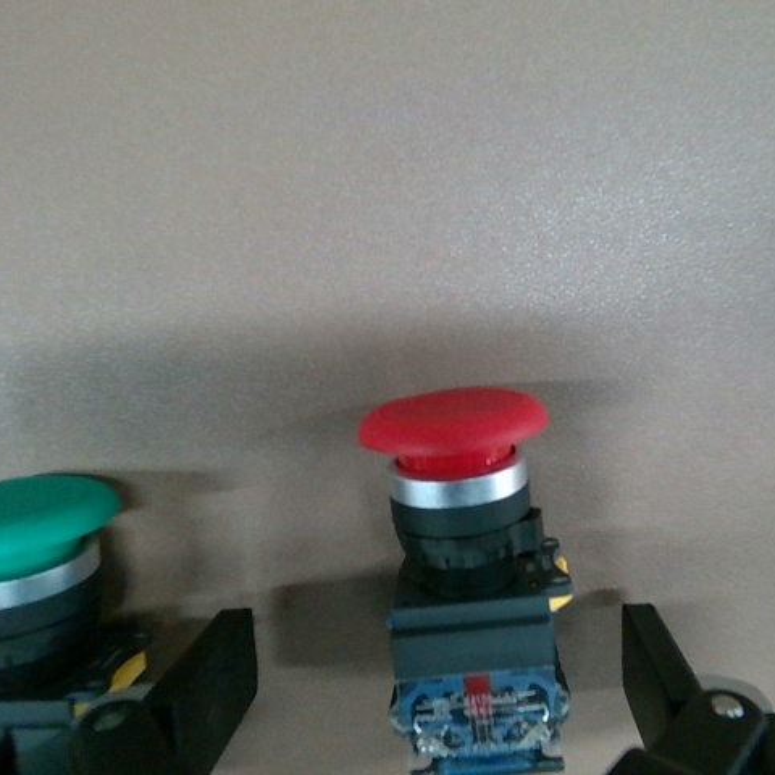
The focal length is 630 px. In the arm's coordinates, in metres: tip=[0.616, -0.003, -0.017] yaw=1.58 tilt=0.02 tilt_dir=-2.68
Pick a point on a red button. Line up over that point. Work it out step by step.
Red button: pixel (456, 423)
Going straight down, the gripper lands at: (438, 617)
Offset right in the picture ≈ 0.007 m
Offset up in the picture ≈ 0.057 m
Picture right, in the arm's axes = (cos(yaw), sin(yaw)) = (cos(1.58), sin(1.58)) = (-0.009, 1.000)
Picture up, in the arm's axes = (-sin(yaw), cos(yaw)) = (-1.000, -0.009)
Move = offset right × picture right + offset up × picture up = 0.007 × (-0.009, 1.000) + 0.057 × (-1.000, -0.009) = (-0.057, 0.006) m
Target = tip + move = (0.616, -0.003) + (-0.057, 0.006) = (0.559, 0.003) m
Distance to move = √((-0.057)² + 0.006²) = 0.057 m
Lined up before moving (within 0.02 m)? 0.057 ≥ 0.02, so no
